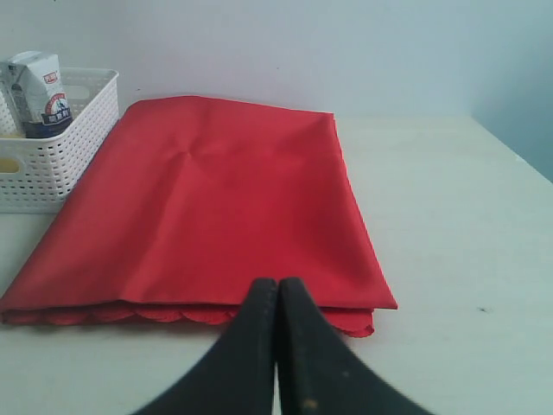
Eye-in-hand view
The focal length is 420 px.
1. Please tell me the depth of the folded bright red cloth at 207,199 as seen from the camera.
45.0 centimeters
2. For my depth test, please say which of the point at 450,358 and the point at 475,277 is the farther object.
the point at 475,277
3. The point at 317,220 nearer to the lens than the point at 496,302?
no
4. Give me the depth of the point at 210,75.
63.5 centimeters
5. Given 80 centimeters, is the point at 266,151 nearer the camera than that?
yes
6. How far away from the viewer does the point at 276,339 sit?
10.0 centimeters
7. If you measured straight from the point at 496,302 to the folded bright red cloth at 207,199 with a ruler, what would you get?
28.5 centimeters
